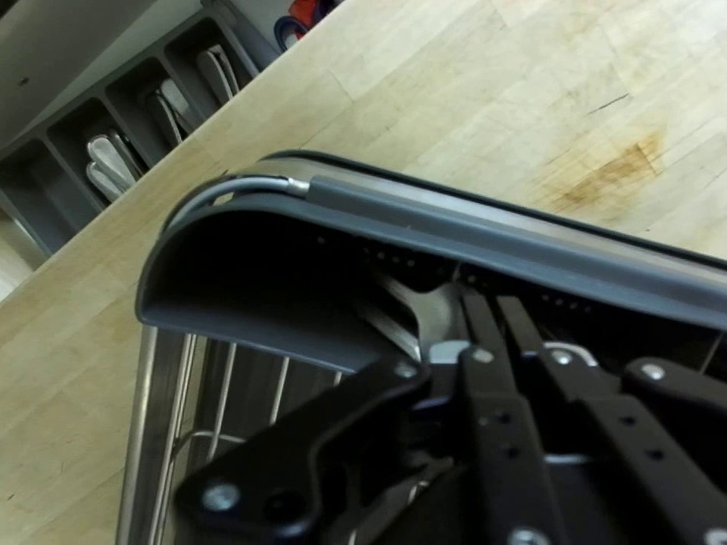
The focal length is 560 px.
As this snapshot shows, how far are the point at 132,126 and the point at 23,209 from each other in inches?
5.45

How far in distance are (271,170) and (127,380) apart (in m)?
0.233

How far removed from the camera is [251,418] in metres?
0.329

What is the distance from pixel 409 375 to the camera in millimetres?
117

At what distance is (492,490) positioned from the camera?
76mm

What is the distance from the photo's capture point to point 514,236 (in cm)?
20.2

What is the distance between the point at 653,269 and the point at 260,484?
6.81 inches

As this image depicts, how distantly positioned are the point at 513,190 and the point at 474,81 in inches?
2.60

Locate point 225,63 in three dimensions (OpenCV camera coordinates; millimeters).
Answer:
(-120, -182, 491)

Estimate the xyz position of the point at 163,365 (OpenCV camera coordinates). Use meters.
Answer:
(-0.090, 0.042, 0.255)

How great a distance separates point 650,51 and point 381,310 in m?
0.215

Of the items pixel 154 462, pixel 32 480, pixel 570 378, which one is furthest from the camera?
pixel 32 480

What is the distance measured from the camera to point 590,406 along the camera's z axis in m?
0.099

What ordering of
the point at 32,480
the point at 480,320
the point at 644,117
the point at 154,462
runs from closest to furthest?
1. the point at 480,320
2. the point at 154,462
3. the point at 644,117
4. the point at 32,480

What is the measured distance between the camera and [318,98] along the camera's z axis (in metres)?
0.318

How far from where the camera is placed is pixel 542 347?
0.132 metres

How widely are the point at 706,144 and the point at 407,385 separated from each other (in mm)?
287

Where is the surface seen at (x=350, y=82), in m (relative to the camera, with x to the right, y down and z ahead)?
(-0.007, -0.107, 0.314)

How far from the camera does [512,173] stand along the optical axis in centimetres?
32.3

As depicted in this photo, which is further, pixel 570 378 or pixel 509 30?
pixel 509 30

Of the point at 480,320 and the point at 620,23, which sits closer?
the point at 480,320

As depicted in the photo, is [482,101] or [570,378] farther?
[482,101]

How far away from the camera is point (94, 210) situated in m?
0.523
